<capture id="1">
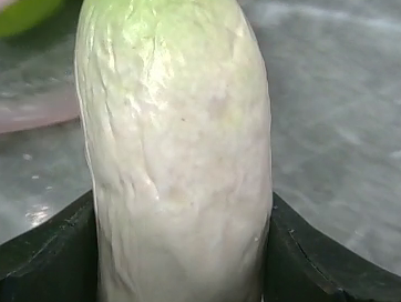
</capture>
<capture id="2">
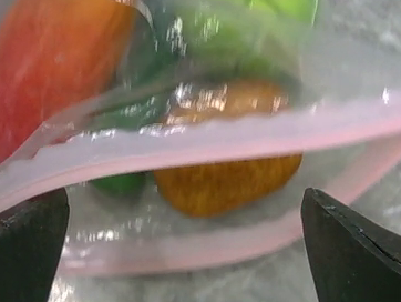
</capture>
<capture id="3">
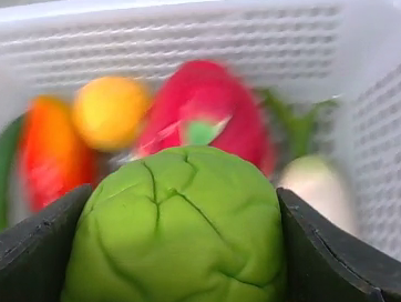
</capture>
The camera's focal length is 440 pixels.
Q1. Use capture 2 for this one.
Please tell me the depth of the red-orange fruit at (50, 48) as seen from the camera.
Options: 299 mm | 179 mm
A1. 179 mm

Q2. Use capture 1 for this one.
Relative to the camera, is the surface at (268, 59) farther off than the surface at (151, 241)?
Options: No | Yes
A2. Yes

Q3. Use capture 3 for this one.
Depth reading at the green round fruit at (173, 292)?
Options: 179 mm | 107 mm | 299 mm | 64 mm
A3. 107 mm

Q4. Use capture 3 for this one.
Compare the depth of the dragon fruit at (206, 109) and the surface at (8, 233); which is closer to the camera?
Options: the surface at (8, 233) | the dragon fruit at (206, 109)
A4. the surface at (8, 233)

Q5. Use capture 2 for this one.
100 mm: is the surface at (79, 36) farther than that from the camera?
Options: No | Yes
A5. Yes

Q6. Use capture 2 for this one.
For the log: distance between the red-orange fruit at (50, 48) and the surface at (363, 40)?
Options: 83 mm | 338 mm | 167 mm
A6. 167 mm

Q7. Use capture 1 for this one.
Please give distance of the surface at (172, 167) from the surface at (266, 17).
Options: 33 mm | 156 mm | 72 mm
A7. 156 mm

